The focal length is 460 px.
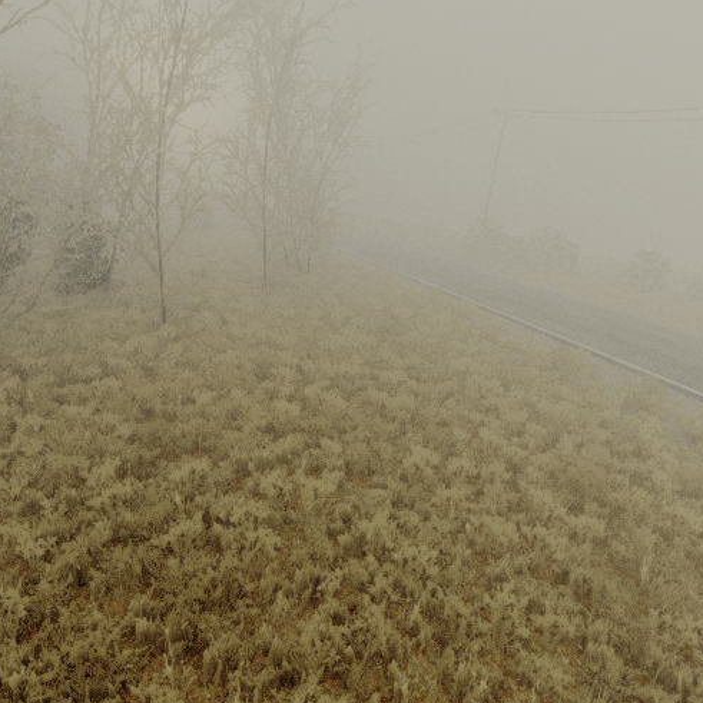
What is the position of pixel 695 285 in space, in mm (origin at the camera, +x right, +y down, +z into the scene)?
(21045, -4089, 27202)

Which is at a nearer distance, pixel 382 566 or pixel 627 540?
pixel 382 566

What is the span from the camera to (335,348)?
486 inches

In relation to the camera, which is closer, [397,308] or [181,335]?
[181,335]

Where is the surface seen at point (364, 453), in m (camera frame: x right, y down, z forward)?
(0.24, 1.76, 8.22)

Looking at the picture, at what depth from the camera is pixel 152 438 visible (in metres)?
8.54

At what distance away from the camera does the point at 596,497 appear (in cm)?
801

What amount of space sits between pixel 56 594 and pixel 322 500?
3.27 metres

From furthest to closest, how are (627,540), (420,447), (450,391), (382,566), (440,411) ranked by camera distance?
(450,391), (440,411), (420,447), (627,540), (382,566)

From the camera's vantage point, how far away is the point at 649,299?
23.7 m

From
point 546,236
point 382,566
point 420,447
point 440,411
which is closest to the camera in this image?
point 382,566

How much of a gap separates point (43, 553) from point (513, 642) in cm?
561

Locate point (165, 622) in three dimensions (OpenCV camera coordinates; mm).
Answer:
(-1945, 2818, 5104)

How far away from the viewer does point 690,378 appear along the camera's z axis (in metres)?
13.6

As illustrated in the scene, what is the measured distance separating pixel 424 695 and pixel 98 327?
39.4 ft

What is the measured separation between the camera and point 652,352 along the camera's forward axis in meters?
15.6

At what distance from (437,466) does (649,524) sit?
3.35 meters

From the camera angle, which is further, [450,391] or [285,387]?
[450,391]

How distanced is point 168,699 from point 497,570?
397 cm

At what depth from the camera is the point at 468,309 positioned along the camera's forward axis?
18.3 meters

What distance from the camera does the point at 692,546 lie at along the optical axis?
23.8 feet

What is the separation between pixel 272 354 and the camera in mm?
11541

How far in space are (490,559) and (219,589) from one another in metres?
3.50
